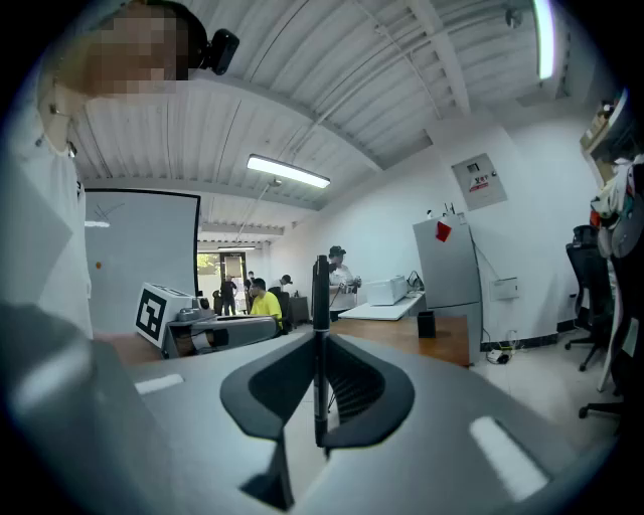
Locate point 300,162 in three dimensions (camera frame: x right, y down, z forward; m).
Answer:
(-0.361, -1.488, 2.131)

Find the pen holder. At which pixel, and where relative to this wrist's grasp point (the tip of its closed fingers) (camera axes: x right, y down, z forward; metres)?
(426, 325), offset (0.550, 0.306, 0.571)

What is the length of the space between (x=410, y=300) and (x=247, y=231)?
417.6 cm

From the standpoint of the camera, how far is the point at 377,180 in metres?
2.368

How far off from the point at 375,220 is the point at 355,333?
1.991 meters

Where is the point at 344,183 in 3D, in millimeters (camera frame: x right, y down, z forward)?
(424, -1494, 2864)

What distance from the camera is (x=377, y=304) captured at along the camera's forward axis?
1.503m

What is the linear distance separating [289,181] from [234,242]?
3.465 metres

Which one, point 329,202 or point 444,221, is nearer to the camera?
point 444,221

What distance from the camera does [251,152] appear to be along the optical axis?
1.728 meters

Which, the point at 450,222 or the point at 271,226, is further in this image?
the point at 271,226

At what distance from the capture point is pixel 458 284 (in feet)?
3.669

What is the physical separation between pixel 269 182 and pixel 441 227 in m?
2.183

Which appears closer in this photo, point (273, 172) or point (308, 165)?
point (273, 172)

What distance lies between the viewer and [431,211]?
1392 mm

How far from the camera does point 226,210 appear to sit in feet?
9.930

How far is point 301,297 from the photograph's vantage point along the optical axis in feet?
13.288

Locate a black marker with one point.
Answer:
[320,323]

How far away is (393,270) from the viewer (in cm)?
223.6
